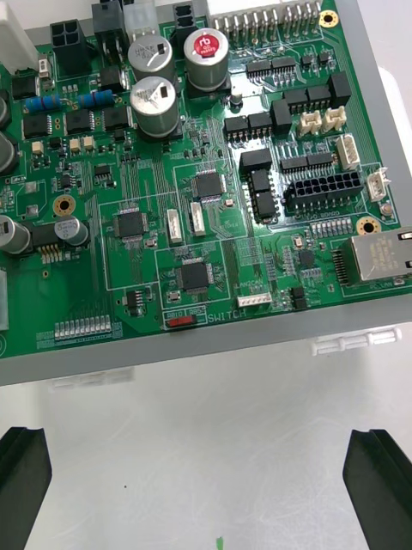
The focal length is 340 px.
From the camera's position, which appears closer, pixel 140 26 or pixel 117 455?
pixel 140 26

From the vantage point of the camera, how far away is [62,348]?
12.7cm

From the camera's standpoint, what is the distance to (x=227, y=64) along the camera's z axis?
137 mm

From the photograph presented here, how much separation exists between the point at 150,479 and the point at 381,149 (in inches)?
10.63

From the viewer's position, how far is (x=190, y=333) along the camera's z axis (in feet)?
0.41

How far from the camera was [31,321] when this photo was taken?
12.9 cm

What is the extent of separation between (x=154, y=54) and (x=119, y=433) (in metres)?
0.26

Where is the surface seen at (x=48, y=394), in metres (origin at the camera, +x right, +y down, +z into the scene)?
(-0.126, 0.098, 0.276)

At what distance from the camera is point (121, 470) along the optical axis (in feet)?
0.86

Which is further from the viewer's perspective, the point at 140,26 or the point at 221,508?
the point at 221,508

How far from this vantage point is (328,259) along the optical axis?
129 mm

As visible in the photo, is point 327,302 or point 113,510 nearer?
point 327,302

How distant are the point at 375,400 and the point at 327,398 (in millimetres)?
38

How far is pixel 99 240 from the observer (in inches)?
5.26

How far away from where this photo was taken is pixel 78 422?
0.27 meters

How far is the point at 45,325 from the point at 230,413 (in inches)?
7.36

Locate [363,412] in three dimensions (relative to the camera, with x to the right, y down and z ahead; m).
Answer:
(0.129, 0.108, 0.265)

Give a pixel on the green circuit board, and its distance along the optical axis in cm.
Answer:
(206, 197), 13.5 cm
